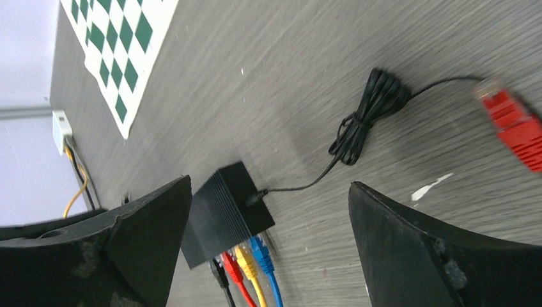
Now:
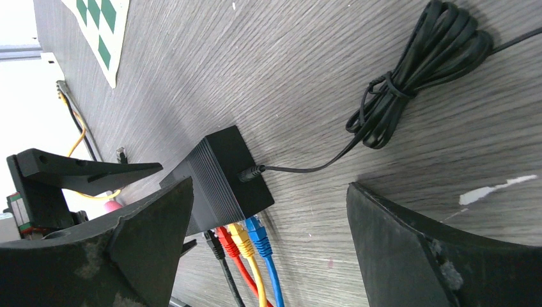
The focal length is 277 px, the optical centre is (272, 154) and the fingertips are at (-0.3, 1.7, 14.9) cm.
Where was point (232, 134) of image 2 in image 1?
[239, 168]
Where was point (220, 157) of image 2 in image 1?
[231, 185]
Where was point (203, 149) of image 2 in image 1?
[215, 181]
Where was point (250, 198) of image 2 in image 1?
[255, 219]
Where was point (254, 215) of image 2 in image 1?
[257, 235]
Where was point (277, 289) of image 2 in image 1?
[279, 306]
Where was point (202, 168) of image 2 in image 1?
[213, 197]
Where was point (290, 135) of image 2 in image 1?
[287, 165]
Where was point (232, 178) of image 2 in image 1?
[240, 203]
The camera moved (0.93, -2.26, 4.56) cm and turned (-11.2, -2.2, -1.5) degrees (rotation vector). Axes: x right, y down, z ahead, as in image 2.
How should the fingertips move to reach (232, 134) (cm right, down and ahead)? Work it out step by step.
In image 1: (239, 168)
Lens distortion: small
With the camera's turn undone = (239, 168) rotated by (11.2, 2.2, 1.5) degrees = (250, 113)
Shift in y = 113 - 134 = -21 px
Pixels from centre = 113 - 154 = -41 px
Depth = (focal length * move down - pixels from centre * move ahead) / shift = (277 * (-2.26) - (-41) * 4.56) / (-21) = (-626.02 - (-186.96)) / (-21) = -439.06 / (-21) = 20.9 cm
Right of the camera = (x - centre x) * depth / focal length = (232 - 272) * 20.9 / 277 = -3.0 cm
Down from the camera = (y - centre y) * depth / focal length = (134 - 154) * 20.9 / 277 = -1.5 cm
From the fingertips = (right, down, depth) - fingertips = (-3.0, -1.5, 20.9) - (-0.3, 1.7, 14.9) = (-2.7, -3.2, 6.0) cm
Is that point where the fingertips would close? no
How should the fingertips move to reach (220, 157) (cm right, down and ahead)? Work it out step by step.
In image 1: (231, 185)
Lens distortion: small
With the camera's turn undone = (231, 185) rotated by (11.2, 2.2, 1.5) degrees = (242, 130)
Shift in y = 130 - 157 = -27 px
Pixels from centre = 130 - 154 = -24 px
Depth = (focal length * move down - pixels from centre * move ahead) / shift = (277 * (-2.26) - (-24) * 4.56) / (-27) = (-626.02 - (-109.44)) / (-27) = -516.58 / (-27) = 19.1 cm
Right of the camera = (x - centre x) * depth / focal length = (220 - 272) * 19.1 / 277 = -3.6 cm
Down from the camera = (y - centre y) * depth / focal length = (157 - 154) * 19.1 / 277 = 0.2 cm
From the fingertips = (right, down, depth) - fingertips = (-3.6, 0.2, 19.1) - (-0.3, 1.7, 14.9) = (-3.3, -1.5, 4.2) cm
Is that point where the fingertips would close? no
